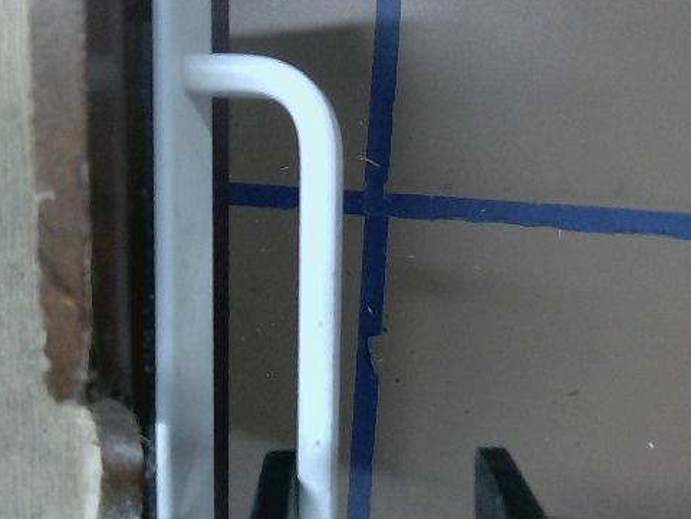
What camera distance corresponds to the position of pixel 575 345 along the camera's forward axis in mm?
259

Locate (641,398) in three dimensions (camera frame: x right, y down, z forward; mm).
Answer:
(113, 53, 255)

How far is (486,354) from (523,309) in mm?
23

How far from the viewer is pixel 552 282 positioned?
25.8 cm

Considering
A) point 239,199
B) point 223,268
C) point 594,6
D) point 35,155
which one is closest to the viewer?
point 35,155

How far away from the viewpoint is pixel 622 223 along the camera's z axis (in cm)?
24.9

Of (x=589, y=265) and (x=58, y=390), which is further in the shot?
(x=589, y=265)

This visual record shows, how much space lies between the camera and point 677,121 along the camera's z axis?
0.240 metres

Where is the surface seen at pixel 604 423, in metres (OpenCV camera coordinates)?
(0.100, 0.064, 0.260)

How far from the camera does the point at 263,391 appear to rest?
0.295 meters

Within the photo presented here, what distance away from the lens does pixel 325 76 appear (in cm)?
27.2

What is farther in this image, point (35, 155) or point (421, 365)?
point (421, 365)

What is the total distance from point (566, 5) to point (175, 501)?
0.214m

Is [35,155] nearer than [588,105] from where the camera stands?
Yes

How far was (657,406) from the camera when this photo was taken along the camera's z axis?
0.254 metres

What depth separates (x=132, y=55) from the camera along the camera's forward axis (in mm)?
124

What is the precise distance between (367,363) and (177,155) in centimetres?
16.7

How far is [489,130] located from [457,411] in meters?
0.114

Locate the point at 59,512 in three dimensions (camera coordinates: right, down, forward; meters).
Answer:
(-0.082, 0.072, 0.192)

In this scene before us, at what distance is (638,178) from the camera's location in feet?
0.807

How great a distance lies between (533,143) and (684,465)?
0.135 meters

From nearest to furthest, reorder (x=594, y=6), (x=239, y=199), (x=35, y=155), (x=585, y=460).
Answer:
1. (x=35, y=155)
2. (x=594, y=6)
3. (x=585, y=460)
4. (x=239, y=199)

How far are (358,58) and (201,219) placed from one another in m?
0.148
